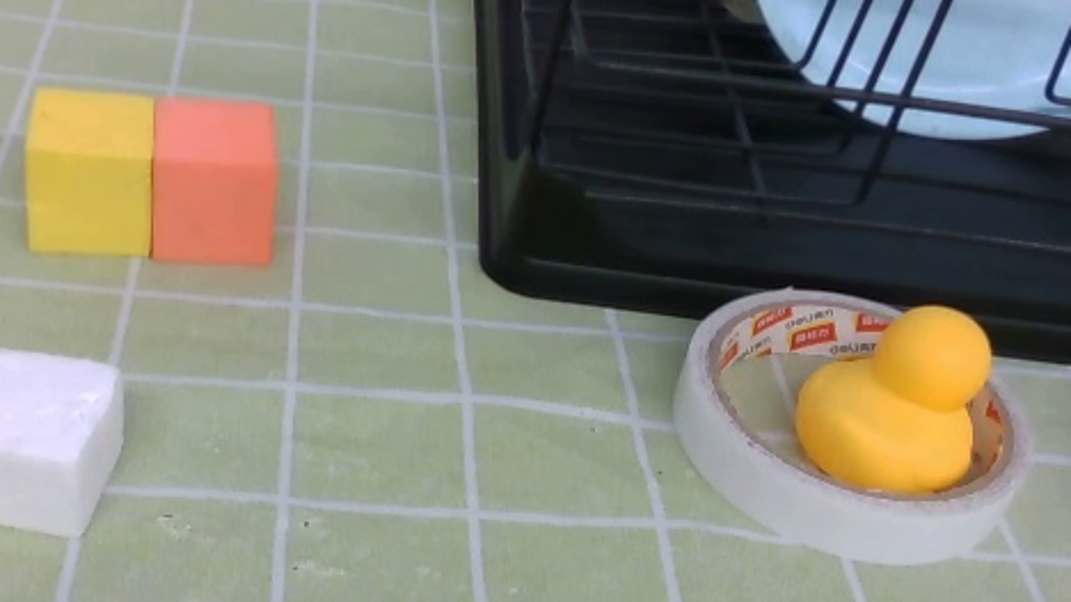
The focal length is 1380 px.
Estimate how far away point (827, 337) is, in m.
0.44
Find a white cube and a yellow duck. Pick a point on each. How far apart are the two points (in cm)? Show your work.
White cube: pixel (33, 440), depth ~ 33.3 cm
Yellow duck: pixel (891, 404), depth ~ 38.8 cm
Gap across the image ~ 22.6 cm
Depth gap = 38.8 - 33.3 = 5.5 cm
Straight-line distance = sqrt(gap across the image**2 + depth gap**2) = sqrt(22.6**2 + 5.5**2) = 23.3 cm
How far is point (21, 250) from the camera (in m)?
0.44
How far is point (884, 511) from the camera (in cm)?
36.9
